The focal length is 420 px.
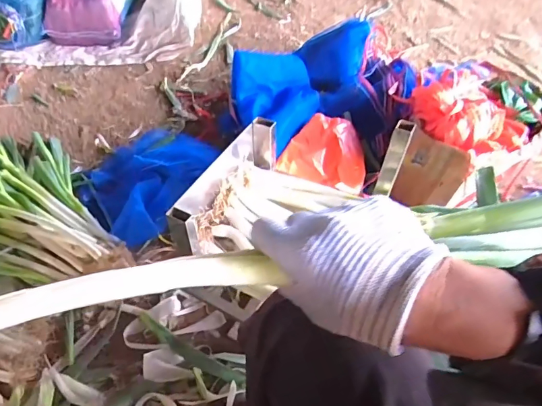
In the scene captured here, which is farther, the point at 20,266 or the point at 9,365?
the point at 20,266

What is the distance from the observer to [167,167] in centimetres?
109.7

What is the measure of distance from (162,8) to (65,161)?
824 mm

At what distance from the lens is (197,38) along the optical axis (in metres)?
1.69

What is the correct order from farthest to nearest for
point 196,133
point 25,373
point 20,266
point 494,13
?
point 494,13 → point 196,133 → point 20,266 → point 25,373

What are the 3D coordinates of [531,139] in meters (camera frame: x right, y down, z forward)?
(0.554, -0.133, 0.976)

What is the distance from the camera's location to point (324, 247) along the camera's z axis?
24.7 centimetres

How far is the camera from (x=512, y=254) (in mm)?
332

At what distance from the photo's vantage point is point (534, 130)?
985 millimetres

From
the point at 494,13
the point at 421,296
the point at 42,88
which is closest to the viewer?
the point at 421,296

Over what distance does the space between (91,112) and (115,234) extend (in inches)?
22.64

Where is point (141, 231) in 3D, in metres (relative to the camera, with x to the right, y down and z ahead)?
(-0.322, 0.071, 0.992)

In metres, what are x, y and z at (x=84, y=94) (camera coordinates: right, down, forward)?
(-0.659, -0.379, 1.433)

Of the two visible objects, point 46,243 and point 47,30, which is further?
point 47,30

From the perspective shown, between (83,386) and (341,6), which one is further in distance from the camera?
(341,6)

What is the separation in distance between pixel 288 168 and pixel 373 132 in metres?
0.28

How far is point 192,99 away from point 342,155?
0.60 metres

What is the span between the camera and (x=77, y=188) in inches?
44.45

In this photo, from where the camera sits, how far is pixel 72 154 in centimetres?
122.4

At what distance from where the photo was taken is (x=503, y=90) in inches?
42.61

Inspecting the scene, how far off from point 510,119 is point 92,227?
99.7 centimetres

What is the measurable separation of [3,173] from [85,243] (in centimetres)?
40.4

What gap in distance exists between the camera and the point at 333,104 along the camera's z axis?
3.945ft
